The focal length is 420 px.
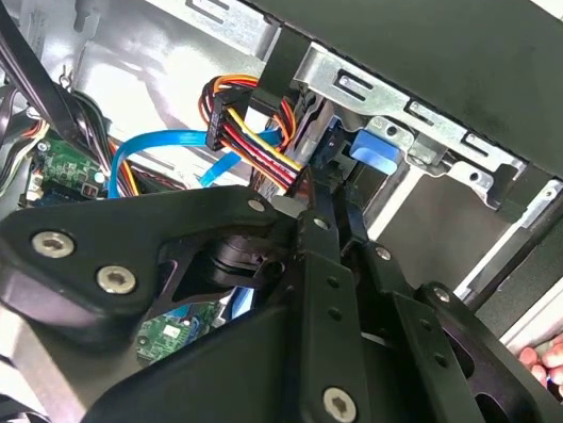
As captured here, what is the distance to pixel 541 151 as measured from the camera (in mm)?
130

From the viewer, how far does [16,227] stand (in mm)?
72

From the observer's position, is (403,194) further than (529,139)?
Yes

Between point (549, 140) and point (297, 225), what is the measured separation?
0.08 metres

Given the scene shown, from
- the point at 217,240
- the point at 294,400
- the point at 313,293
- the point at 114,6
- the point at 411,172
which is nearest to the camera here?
the point at 294,400

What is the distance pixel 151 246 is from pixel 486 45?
105 millimetres

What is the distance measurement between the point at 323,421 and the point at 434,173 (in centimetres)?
11.5

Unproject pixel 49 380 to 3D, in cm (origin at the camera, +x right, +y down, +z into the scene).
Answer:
(-3.7, 2.7, 6.7)

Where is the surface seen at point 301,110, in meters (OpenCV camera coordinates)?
(0.010, -0.049, 0.207)

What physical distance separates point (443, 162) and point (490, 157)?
1.8cm

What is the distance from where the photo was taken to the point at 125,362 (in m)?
0.07

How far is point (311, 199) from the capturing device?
138mm

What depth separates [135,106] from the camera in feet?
1.01

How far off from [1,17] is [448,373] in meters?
0.19

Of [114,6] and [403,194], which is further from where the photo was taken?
[114,6]

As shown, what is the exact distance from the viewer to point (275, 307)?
0.293ft

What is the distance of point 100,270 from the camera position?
7.3 cm

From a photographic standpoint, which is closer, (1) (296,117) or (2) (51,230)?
(2) (51,230)

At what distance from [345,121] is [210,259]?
73mm

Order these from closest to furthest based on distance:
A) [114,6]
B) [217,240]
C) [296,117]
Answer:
[217,240] → [296,117] → [114,6]

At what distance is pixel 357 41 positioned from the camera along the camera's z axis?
0.388ft

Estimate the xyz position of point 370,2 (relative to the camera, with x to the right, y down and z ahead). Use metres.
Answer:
(0.024, -0.056, 0.114)

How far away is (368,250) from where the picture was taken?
0.13 m
